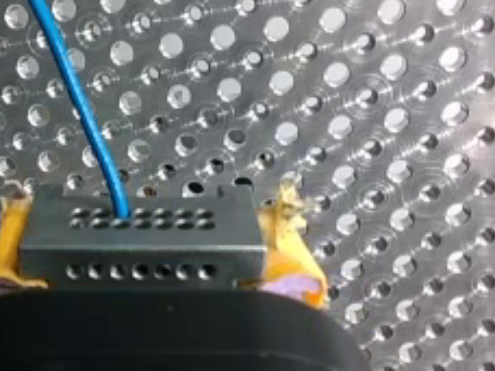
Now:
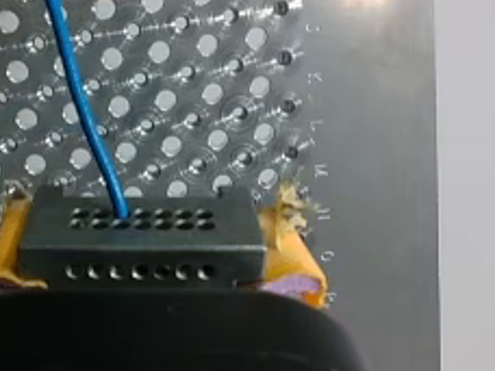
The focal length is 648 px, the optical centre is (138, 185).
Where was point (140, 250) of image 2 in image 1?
moved
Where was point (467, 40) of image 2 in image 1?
out of view
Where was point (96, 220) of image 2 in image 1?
on the gripper
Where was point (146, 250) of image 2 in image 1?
moved
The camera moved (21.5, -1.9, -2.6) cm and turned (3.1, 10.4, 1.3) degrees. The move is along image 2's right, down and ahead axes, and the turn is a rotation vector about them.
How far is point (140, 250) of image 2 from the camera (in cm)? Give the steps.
Same point in image 1: it moved, so can't triangulate
Depth by eye ≈ 11.1 cm
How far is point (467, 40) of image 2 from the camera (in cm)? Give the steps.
Same point in image 1: out of view, so can't triangulate
Depth by eye ≈ 27.0 cm
